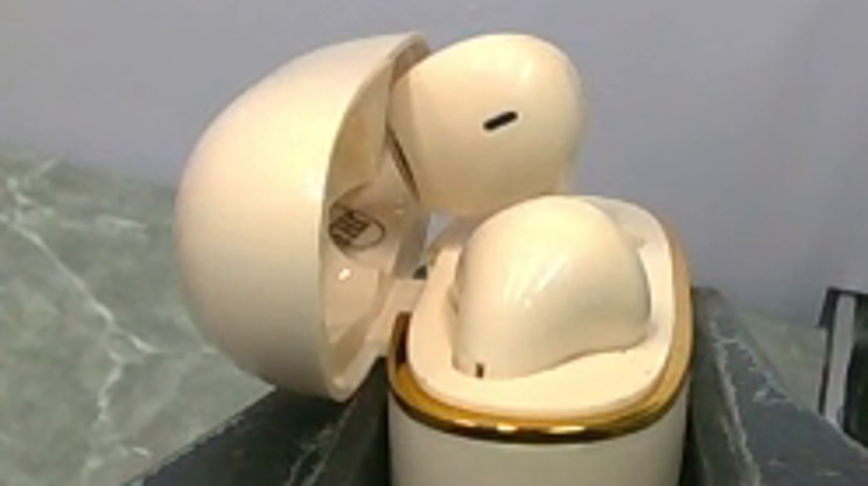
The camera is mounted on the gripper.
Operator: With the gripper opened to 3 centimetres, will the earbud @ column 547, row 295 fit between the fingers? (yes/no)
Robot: yes
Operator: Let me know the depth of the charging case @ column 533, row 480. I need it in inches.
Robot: 3.7 inches
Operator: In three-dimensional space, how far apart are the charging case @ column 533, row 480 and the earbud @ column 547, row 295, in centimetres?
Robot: 1.3 centimetres
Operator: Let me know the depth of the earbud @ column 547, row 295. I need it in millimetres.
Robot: 99 millimetres
